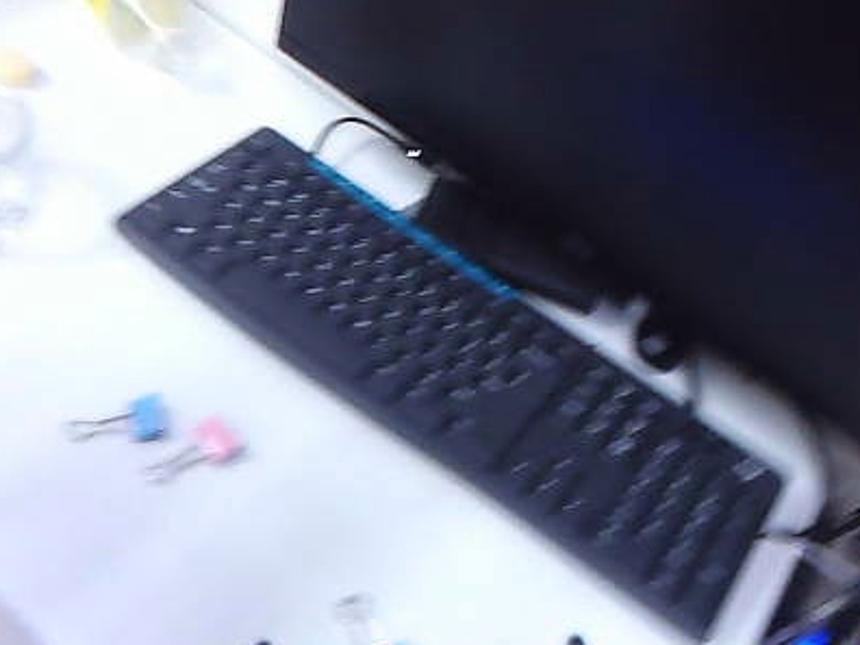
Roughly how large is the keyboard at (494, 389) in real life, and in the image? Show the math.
True size ≈ 43.5 cm
Edges: (183, 176), (744, 560)
Size in pixels = √((744 - 183)² + (560 - 176)²) = 680 px
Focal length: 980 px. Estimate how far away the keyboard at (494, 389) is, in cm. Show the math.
Distance from the camera = focal length · true size / size in pixels = 980 · 43.5 / 680 = 62.7 cm
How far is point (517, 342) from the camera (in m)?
0.643
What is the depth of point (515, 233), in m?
0.723
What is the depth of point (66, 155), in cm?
68.2
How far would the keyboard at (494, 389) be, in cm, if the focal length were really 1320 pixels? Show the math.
Distance from the camera = focal length · true size / size in pixels = 1320 · 43.5 / 680 = 84.4 cm
